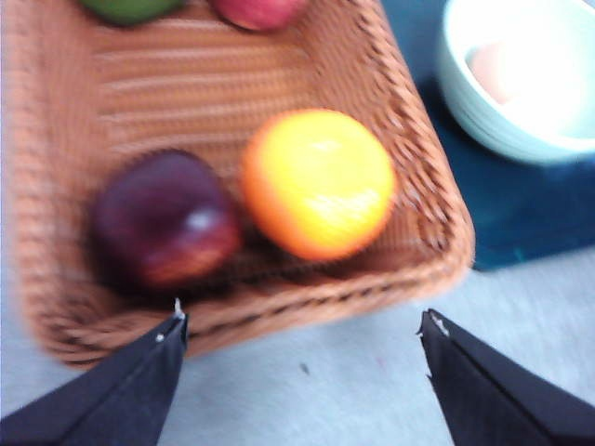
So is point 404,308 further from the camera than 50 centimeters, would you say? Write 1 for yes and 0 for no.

0

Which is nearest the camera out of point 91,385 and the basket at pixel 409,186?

Point 91,385 is nearer.

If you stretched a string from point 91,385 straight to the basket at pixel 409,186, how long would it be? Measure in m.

About 0.177 meters, straight-line.

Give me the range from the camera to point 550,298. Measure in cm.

Roughly 27.4 centimeters from the viewpoint.

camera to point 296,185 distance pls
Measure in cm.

Point 296,185 sits about 18.9 centimeters away.

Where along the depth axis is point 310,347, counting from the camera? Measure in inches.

9.1 inches or so.

